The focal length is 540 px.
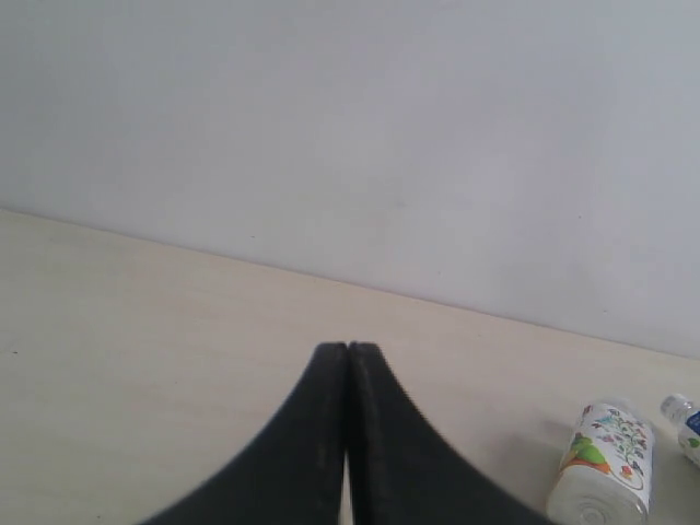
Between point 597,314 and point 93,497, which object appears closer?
point 93,497

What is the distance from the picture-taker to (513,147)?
2.080ft

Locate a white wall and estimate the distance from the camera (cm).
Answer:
(350, 132), 62.0 cm

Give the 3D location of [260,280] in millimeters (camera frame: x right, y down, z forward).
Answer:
(-105, 51, 645)

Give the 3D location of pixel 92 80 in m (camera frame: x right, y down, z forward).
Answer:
(-0.276, -0.170, 0.587)

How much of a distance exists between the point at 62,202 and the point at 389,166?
39.2cm

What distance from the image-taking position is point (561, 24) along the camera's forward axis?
577 millimetres

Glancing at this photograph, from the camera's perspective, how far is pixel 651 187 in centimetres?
66.3

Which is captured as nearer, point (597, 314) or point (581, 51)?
point (581, 51)

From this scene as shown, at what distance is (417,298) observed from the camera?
0.719 m

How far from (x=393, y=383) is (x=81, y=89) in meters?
0.606

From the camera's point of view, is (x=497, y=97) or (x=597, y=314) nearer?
(x=497, y=97)

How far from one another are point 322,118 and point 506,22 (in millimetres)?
221

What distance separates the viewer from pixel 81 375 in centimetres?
42.4

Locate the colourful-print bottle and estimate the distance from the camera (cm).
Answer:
[607, 459], 40.4 cm

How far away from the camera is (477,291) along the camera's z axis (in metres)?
0.718

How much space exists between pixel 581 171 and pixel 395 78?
25.3cm

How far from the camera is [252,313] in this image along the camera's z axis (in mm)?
571

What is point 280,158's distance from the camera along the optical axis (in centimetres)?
63.0
